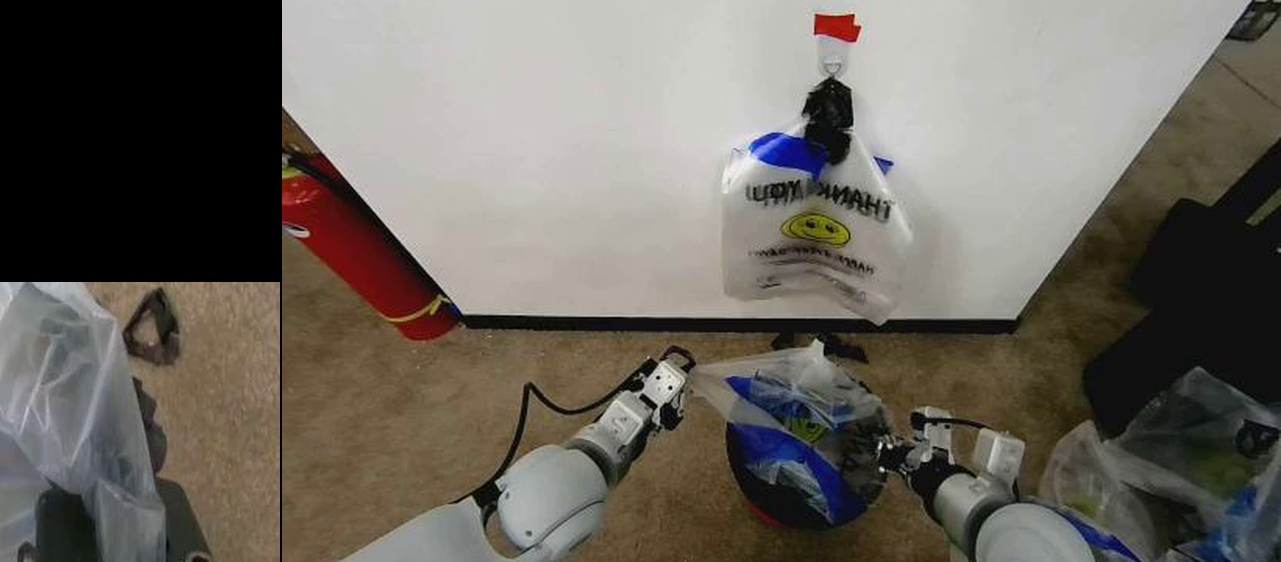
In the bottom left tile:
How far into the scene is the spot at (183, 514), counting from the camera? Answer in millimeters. ~113 mm
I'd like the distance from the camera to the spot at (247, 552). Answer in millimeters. ~366 mm
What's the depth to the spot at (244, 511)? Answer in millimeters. ~377 mm
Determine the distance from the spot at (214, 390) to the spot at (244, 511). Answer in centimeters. ~9.2 cm
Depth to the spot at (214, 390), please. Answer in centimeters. ~41.6 cm
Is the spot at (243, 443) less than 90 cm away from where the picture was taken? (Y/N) Y
